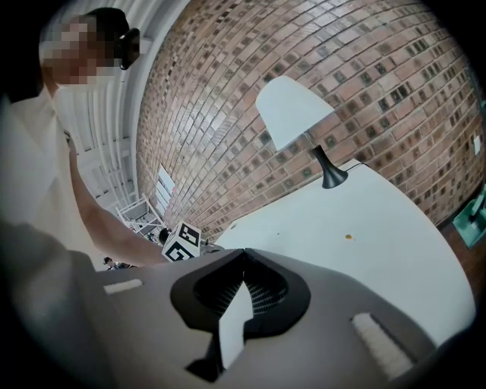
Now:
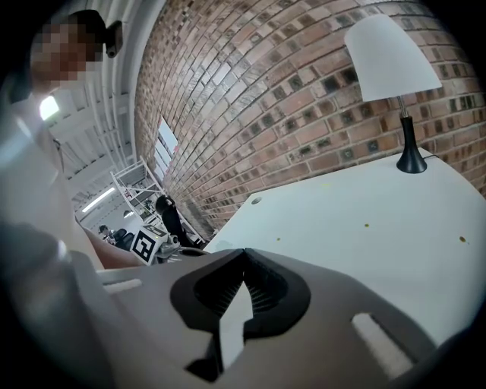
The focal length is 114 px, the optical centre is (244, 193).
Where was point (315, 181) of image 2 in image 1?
[272, 205]
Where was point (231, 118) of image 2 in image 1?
[209, 169]
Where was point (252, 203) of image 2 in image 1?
[231, 228]
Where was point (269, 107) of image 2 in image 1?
[230, 160]
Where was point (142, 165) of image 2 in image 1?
[144, 201]
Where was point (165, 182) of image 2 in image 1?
[166, 217]
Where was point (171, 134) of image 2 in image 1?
[169, 177]
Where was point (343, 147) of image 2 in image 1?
[284, 179]
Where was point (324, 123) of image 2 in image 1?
[266, 166]
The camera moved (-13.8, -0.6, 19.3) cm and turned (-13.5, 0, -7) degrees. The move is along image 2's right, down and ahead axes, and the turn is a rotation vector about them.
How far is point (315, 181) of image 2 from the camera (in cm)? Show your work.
In image 1: (272, 205)
Lens distortion: too large to triangulate
Estimated depth ≈ 39.1 cm
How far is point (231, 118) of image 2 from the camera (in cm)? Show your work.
In image 1: (209, 169)
Lens distortion: too large to triangulate
Estimated depth ≈ 47.8 cm
